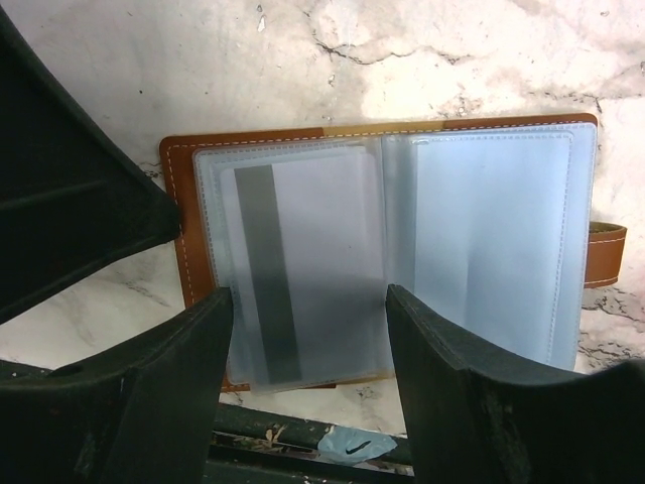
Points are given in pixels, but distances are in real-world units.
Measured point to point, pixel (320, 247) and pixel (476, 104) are 0.077 metres apart.
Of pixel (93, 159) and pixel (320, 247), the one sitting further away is pixel (320, 247).
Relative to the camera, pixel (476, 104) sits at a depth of 0.144 metres.
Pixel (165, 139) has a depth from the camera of 0.139 metres.
